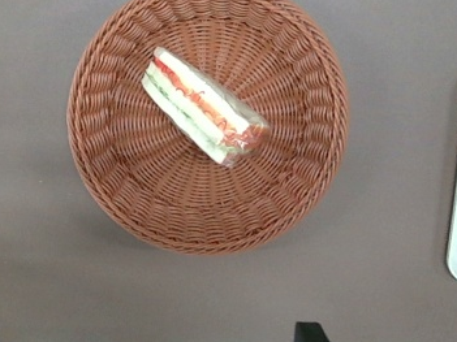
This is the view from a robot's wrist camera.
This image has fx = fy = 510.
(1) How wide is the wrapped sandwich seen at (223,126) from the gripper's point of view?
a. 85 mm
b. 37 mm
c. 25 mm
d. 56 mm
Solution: d
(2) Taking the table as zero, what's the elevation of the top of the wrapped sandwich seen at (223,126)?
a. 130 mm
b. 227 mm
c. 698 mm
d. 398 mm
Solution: a
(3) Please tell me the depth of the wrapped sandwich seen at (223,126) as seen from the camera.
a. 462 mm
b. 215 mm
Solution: a
